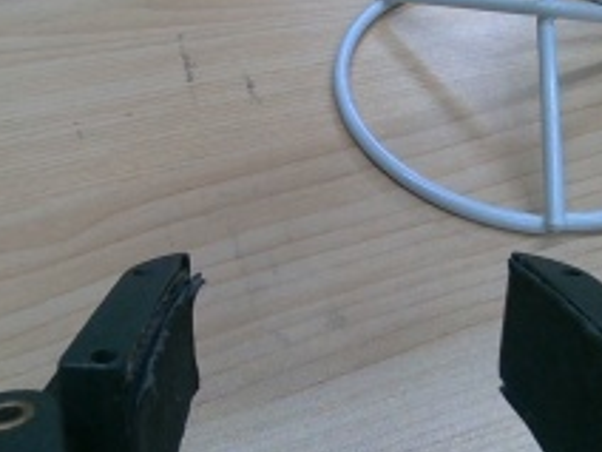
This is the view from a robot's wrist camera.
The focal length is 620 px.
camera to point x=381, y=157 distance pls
Approximately 20.2 cm
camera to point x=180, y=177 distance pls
Approximately 20.4 cm
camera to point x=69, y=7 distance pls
Approximately 26.1 cm
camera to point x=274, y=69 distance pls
Approximately 23.6 cm
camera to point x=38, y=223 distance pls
Approximately 19.3 cm
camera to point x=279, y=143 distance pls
Approximately 21.3 cm
